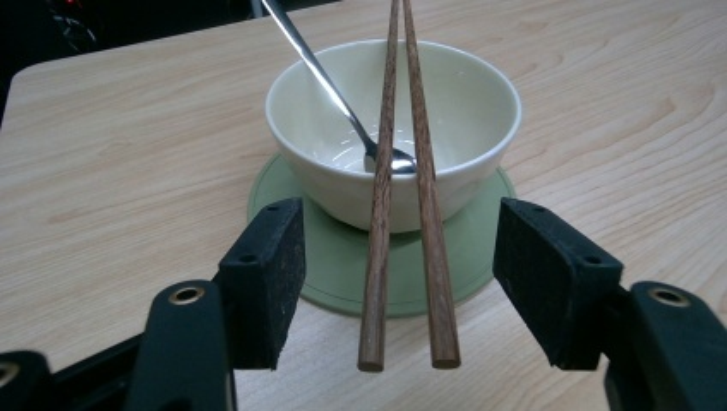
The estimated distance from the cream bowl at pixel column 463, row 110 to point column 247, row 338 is 0.181 metres.
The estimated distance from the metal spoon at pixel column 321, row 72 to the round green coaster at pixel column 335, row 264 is 0.105 metres.
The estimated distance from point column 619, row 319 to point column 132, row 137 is 0.309 metres.
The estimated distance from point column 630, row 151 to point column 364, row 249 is 0.202 metres.
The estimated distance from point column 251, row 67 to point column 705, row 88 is 0.391 metres.
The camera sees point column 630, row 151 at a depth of 0.255 metres.
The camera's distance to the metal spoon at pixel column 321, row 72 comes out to 0.204 metres.
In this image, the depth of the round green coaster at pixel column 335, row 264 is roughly 0.192 metres.
